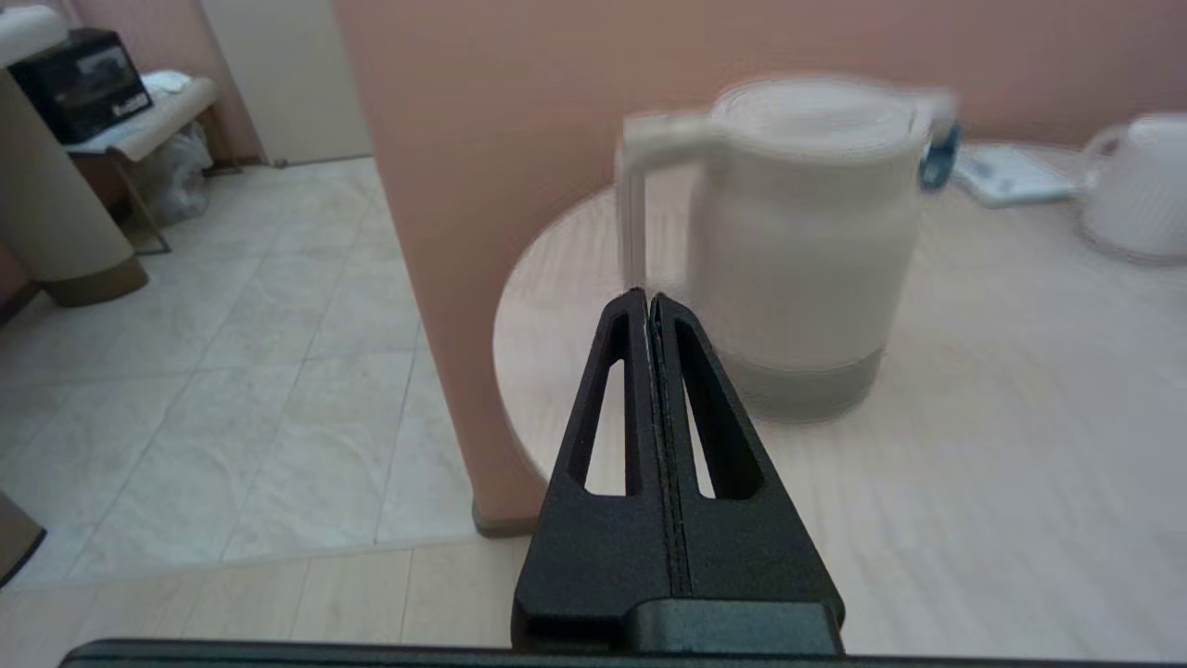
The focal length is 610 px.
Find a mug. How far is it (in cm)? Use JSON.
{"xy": [1131, 182], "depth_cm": 54.0}
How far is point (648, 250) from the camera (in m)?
0.572
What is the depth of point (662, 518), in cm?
8.1
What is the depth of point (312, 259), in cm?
204.8
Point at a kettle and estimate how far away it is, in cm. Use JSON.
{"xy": [805, 145], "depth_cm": 31.0}
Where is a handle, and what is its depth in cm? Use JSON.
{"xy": [665, 140], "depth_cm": 32.9}
